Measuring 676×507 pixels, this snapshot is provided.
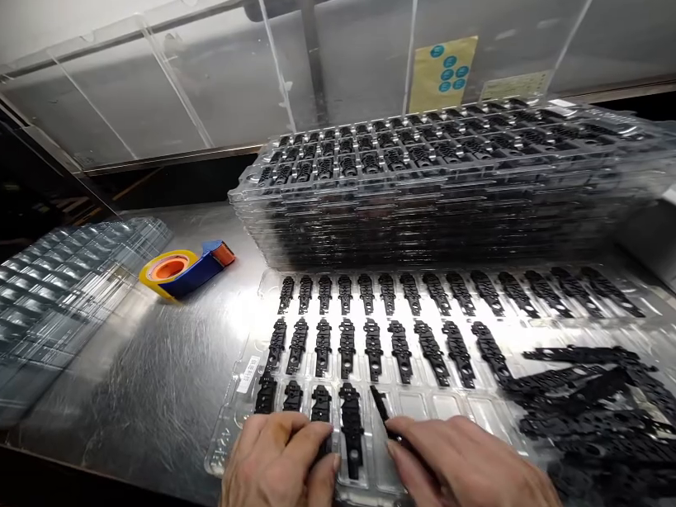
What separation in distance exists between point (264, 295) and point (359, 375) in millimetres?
195

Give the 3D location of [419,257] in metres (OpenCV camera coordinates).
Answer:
(0.122, 0.007, 0.441)

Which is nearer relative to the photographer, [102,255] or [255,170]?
[255,170]

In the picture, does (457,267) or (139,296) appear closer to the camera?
(457,267)

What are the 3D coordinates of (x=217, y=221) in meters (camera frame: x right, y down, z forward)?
(-0.313, -0.112, 0.629)

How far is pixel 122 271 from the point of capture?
43.4cm

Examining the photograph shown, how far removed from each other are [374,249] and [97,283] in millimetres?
485

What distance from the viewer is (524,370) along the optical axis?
31.9 centimetres

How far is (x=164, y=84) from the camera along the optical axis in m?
0.43

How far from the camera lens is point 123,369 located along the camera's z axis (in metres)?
0.33

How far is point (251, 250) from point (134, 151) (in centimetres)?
48.7

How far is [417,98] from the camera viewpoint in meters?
0.51

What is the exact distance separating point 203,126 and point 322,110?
263mm

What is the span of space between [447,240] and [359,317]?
0.19 metres

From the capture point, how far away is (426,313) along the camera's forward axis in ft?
1.24

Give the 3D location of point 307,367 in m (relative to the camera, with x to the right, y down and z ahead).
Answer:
(-0.039, 0.181, 0.321)

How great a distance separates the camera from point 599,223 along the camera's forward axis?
40.2 centimetres

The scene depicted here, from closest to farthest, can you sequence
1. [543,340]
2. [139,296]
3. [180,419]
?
[180,419] < [543,340] < [139,296]

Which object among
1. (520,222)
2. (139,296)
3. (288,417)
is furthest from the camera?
(139,296)

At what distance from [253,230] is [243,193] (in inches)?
3.39

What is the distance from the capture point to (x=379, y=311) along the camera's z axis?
15.06 inches

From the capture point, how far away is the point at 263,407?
0.28m

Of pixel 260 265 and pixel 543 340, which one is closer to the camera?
pixel 543 340
